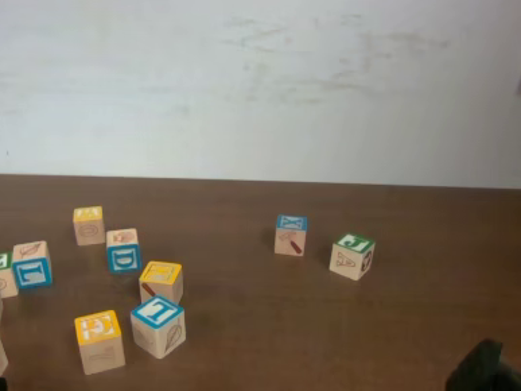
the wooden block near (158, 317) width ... 2 inches
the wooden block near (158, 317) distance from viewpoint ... 13 inches
